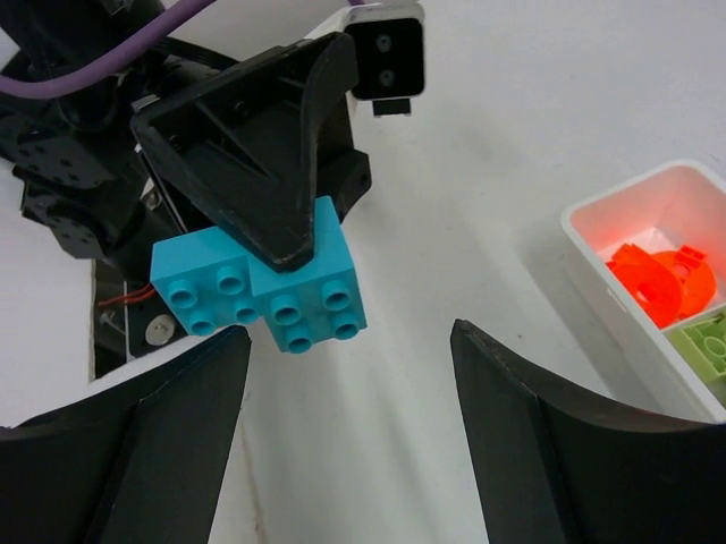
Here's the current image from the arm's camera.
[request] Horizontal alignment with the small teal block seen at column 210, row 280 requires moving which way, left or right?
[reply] left
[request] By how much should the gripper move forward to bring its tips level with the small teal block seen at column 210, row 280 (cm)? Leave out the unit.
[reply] 1.2
